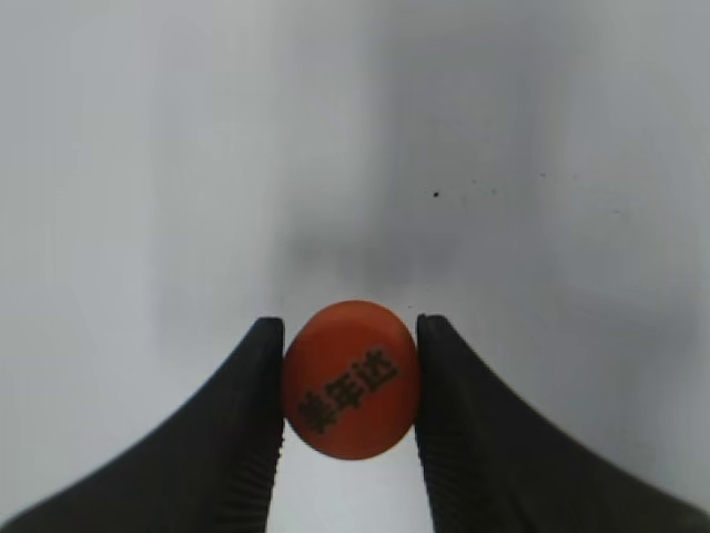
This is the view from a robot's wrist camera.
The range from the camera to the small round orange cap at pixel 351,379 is 10.4 cm.
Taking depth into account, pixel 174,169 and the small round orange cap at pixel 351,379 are 7.8 cm apart.
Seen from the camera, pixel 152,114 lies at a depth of 14.5 cm.
